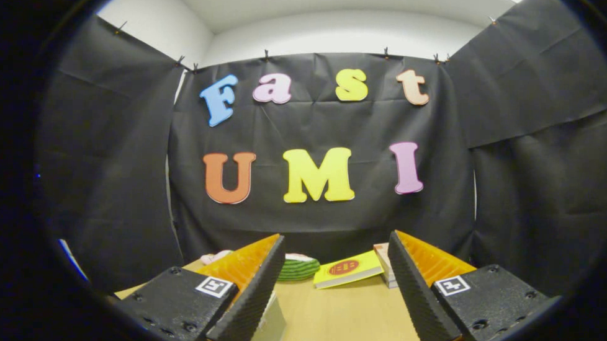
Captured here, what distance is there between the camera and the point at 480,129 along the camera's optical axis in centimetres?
71.0

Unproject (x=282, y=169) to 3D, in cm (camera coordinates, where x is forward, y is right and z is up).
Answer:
(99.9, -10.5, 0.4)

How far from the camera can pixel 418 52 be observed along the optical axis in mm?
1041

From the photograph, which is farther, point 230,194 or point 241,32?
point 241,32

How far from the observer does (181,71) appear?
0.989 metres

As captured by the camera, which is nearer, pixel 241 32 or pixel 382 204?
pixel 382 204

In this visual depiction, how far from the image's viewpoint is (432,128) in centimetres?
89.3

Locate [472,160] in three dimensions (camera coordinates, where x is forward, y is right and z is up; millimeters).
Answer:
(811, 923, 46)

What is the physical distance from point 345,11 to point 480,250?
2397 millimetres

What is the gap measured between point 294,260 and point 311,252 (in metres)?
0.238

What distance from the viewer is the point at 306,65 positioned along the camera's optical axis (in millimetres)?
1072

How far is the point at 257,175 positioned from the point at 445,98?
46.86 inches

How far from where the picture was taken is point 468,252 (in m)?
0.762

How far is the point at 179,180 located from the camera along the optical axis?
0.987 m

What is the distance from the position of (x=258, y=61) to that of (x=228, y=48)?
2.188ft

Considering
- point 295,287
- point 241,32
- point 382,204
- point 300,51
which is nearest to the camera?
point 295,287

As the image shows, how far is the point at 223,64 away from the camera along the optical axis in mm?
1142

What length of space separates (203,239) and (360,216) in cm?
90.0

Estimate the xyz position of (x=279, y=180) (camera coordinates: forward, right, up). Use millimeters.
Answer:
(991, -120, -59)

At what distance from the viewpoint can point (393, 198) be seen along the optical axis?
2.967 ft

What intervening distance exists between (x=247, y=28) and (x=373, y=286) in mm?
2409

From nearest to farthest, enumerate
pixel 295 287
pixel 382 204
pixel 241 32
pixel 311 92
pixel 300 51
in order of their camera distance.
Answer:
pixel 295 287 → pixel 382 204 → pixel 311 92 → pixel 300 51 → pixel 241 32

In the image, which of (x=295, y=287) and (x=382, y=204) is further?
(x=382, y=204)
